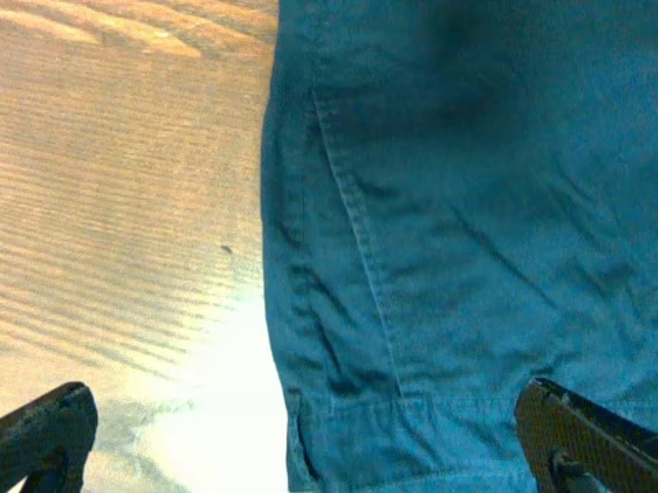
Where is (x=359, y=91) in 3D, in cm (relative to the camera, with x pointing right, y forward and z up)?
(1.6, 23.4, 8.1)

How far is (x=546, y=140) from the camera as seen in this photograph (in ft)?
0.76

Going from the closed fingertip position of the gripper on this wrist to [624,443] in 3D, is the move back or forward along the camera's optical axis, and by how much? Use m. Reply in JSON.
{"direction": "back", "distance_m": 0.025}

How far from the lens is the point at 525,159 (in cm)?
23.1

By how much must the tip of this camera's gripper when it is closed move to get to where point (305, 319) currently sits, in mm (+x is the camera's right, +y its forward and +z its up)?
(-7, 131, -3)

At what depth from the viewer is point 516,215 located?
23.1cm

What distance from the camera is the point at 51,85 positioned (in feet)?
0.80

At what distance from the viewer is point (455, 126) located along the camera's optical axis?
23.2 centimetres

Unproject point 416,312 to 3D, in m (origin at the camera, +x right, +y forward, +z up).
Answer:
(0.044, 0.230, -0.034)

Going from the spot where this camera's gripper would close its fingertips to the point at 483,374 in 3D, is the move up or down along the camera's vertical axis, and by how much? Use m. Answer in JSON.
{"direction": "down", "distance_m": 0.031}

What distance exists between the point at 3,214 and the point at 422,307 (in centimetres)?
24.0

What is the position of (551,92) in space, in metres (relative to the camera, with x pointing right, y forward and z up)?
(0.113, 0.230, 0.078)

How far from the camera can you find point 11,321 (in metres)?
0.24

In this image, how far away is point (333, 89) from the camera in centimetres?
23.4

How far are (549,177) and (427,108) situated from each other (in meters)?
0.07

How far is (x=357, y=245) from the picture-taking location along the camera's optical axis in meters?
0.23

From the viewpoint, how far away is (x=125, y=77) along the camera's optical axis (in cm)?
24.1

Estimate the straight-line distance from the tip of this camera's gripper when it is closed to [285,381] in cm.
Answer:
14.0

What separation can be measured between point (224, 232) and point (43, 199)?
10.7 cm

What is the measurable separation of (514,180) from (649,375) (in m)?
0.12

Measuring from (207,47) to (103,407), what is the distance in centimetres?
20.8
